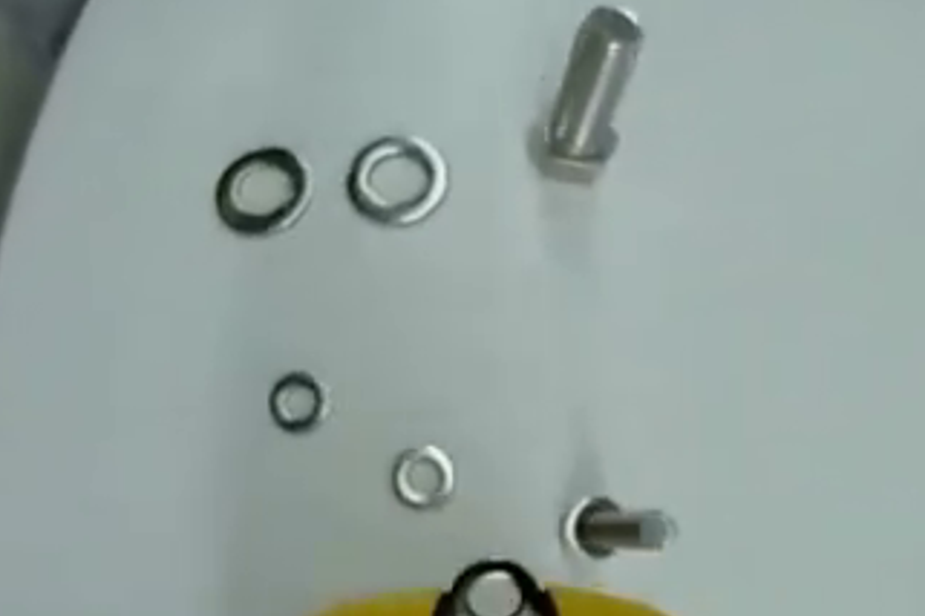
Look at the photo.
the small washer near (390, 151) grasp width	3.4 cm
